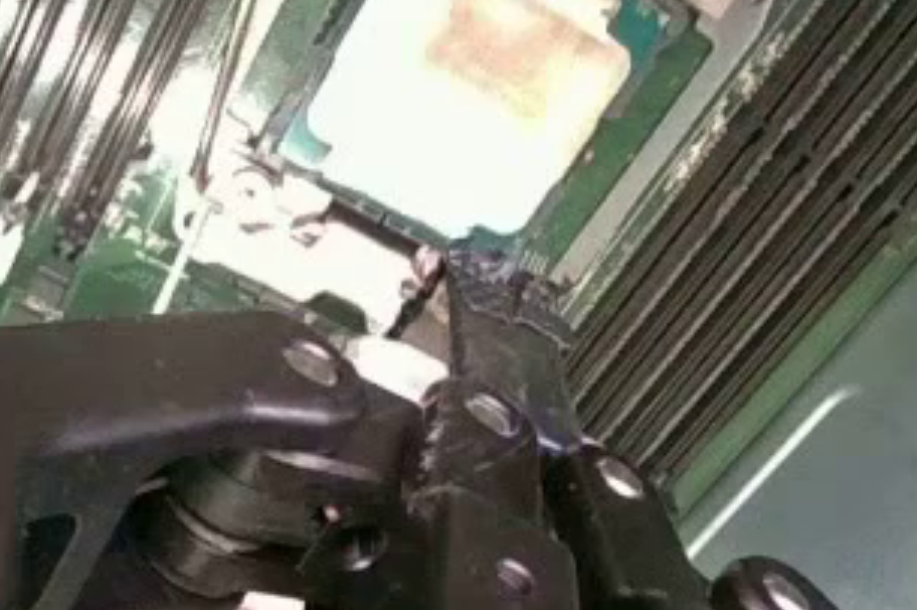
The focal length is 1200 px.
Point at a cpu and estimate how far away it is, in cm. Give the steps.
Pixel: (481, 61)
Edge pixels: (358, 16), (579, 152)
Size in the image = √((579 − 358)² + (152 − 16)²) = 259 px
Actual size ≈ 4.3 cm
Depth = focal length × actual size ÷ size in the image = 1200 × 4.3 ÷ 259 = 19.9 cm
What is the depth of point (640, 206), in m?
0.215
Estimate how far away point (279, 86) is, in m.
0.202
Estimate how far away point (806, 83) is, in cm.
20.0
